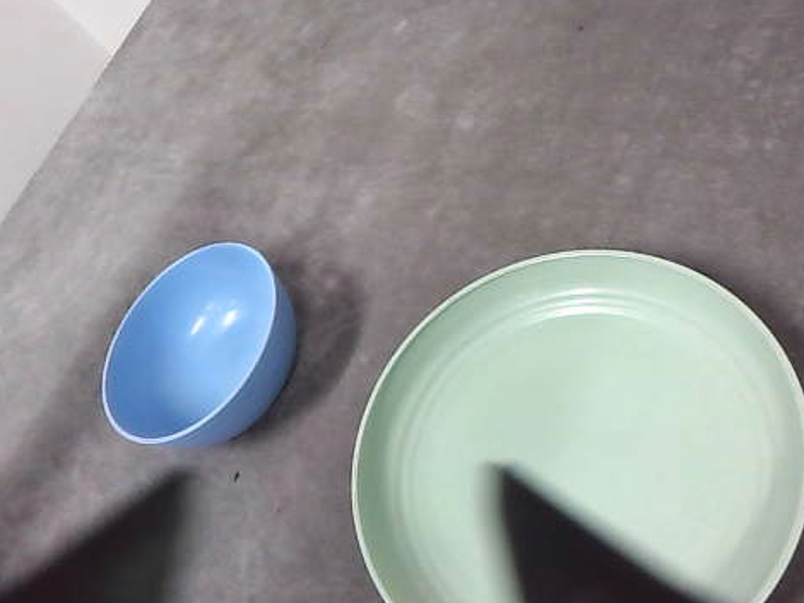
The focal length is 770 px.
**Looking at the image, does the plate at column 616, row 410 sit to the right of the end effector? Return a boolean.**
True

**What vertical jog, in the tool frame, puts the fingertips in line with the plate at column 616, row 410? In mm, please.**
Down by 101 millimeters.

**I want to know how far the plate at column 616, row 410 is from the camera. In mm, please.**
Around 355 millimeters.

